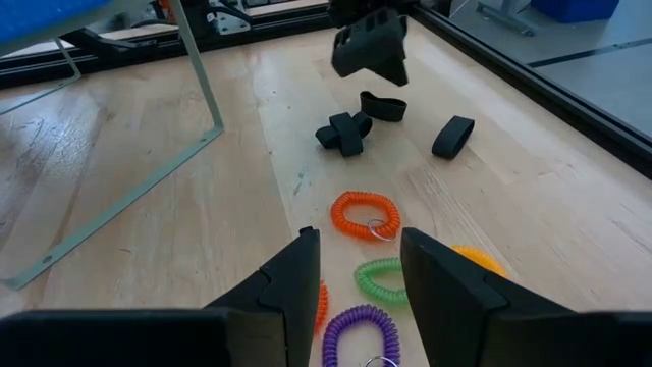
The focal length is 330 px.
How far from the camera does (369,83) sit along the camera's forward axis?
16.73 inches

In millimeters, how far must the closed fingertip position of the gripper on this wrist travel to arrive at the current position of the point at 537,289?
173

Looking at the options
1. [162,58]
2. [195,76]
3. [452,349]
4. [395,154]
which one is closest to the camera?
[452,349]

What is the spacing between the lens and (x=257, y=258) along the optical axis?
24.8 centimetres

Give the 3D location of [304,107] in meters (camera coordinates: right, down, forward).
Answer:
(-0.028, -0.094, 0.395)

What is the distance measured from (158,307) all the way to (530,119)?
0.384 metres

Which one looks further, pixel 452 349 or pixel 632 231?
pixel 632 231

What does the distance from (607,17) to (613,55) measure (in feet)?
2.356

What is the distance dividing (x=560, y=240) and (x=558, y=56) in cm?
260.3

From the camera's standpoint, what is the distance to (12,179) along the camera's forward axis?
0.334 metres

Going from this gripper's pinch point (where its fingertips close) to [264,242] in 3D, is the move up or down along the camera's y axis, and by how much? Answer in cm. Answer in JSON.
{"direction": "down", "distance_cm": 2.6}

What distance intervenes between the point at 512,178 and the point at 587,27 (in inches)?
123.88

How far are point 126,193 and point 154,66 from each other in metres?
0.291

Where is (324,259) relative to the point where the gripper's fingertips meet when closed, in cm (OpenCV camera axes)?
(-1.3, 3.6, 13.4)

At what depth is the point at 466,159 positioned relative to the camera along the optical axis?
0.308m

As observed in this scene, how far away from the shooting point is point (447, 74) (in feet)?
1.392

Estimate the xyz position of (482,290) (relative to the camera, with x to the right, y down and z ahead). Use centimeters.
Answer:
(3.0, 2.0, 6.4)

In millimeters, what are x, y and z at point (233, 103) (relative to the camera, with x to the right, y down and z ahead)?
(-118, -104, 412)

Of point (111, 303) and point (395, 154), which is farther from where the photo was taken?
point (395, 154)

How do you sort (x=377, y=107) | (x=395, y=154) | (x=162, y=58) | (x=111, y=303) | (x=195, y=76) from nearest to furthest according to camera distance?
1. (x=111, y=303)
2. (x=395, y=154)
3. (x=377, y=107)
4. (x=195, y=76)
5. (x=162, y=58)

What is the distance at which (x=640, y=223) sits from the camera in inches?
9.56

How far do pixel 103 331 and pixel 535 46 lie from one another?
295.0cm

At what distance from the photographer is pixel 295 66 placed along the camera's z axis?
47.4 cm

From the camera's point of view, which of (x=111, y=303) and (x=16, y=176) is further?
(x=16, y=176)

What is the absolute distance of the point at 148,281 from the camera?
23.9cm

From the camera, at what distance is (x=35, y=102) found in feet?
1.495

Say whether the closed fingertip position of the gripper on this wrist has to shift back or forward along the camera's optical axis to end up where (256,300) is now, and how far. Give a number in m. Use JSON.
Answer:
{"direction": "back", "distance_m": 0.049}
